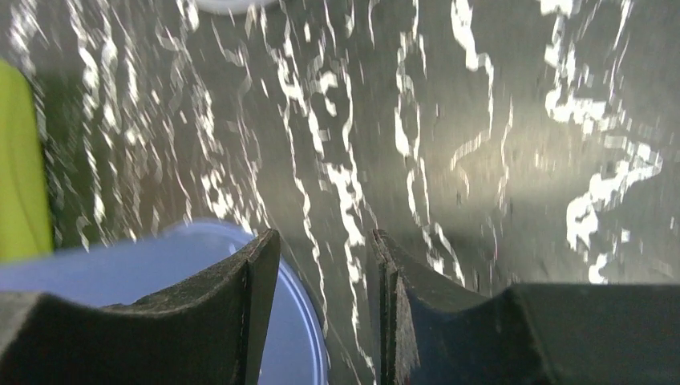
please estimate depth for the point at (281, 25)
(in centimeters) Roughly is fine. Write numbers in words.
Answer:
thirty centimetres
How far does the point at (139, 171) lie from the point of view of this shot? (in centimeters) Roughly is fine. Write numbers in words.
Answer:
thirty-eight centimetres
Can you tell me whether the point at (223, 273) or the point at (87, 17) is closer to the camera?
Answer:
the point at (223, 273)
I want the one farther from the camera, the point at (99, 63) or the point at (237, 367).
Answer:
the point at (99, 63)
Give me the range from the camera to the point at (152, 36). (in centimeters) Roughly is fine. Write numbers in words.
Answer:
thirty-seven centimetres
